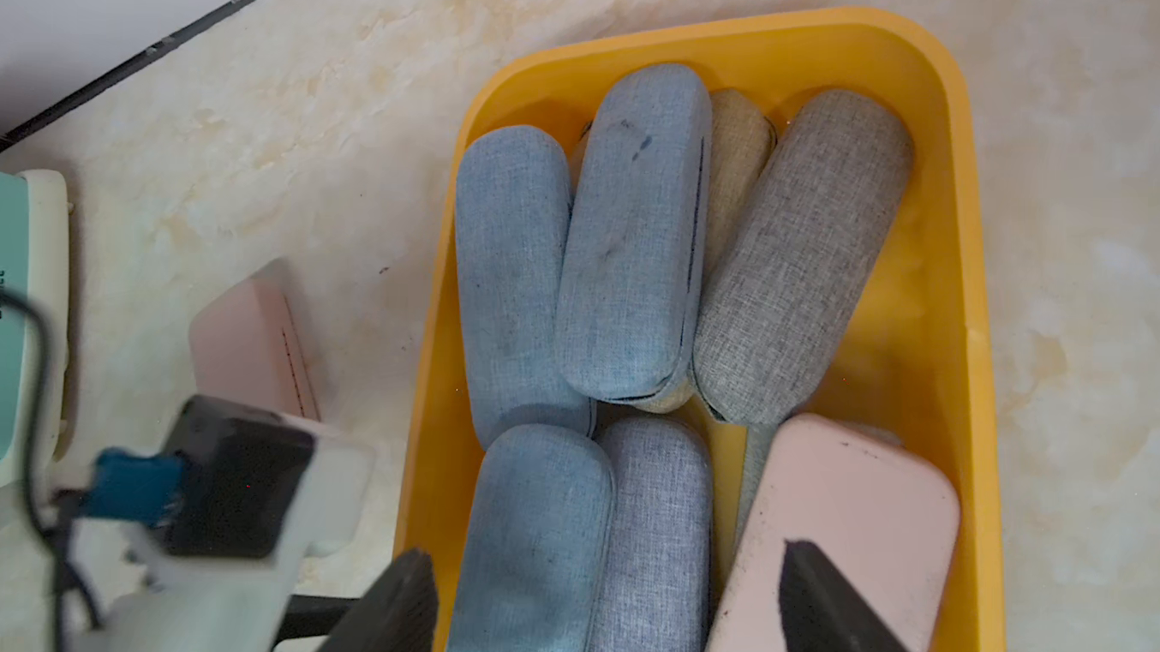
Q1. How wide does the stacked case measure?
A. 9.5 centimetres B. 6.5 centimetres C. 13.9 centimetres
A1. B. 6.5 centimetres

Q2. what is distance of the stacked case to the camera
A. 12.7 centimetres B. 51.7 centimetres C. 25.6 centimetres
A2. C. 25.6 centimetres

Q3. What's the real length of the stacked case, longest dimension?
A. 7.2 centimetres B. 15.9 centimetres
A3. B. 15.9 centimetres

